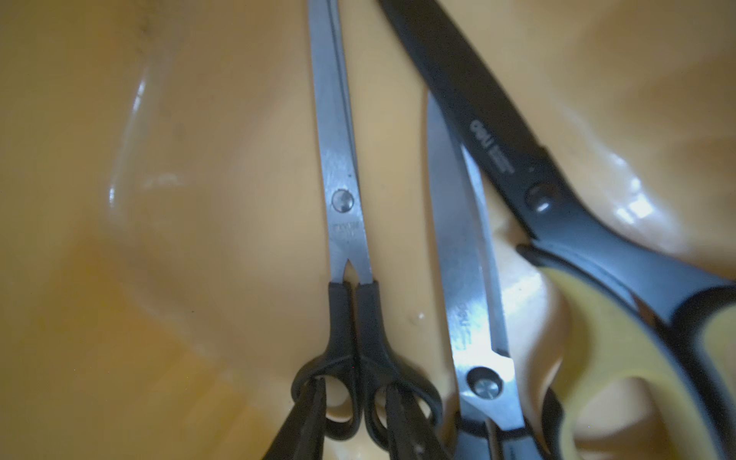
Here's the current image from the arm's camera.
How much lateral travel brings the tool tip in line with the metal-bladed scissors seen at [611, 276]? right: 65 mm
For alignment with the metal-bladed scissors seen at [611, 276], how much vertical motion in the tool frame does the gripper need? up: 49 mm
